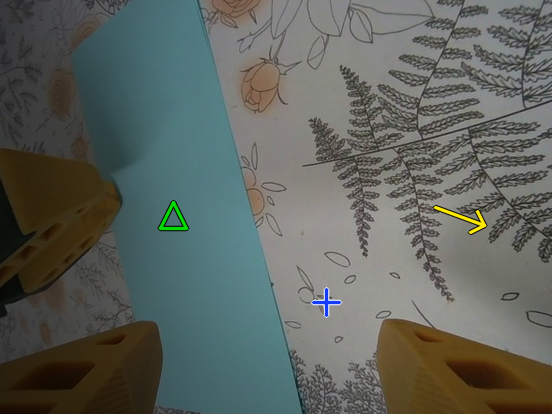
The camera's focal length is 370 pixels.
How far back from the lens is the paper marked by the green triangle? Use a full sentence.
From the viewpoint of this photo, the paper marked by the green triangle is 17.7 centimeters away.
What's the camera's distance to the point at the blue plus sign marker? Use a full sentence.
The camera is separated from the point at the blue plus sign marker by 13.6 centimeters.
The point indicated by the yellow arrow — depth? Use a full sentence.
Measured from the camera, the point indicated by the yellow arrow is 10.2 centimeters away.
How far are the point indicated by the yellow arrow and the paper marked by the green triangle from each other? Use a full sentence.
The distance separating the point indicated by the yellow arrow and the paper marked by the green triangle is roughly 13.0 centimeters.
